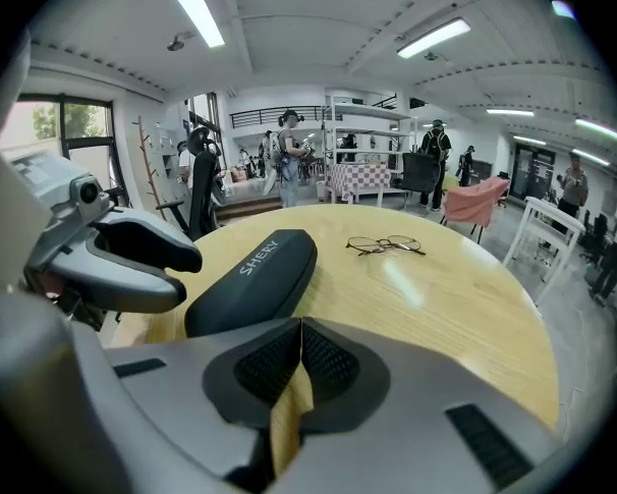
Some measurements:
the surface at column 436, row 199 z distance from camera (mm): 2489
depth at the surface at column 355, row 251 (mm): 233
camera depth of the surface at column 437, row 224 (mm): 294
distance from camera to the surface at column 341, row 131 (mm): 2576
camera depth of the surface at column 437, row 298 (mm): 142
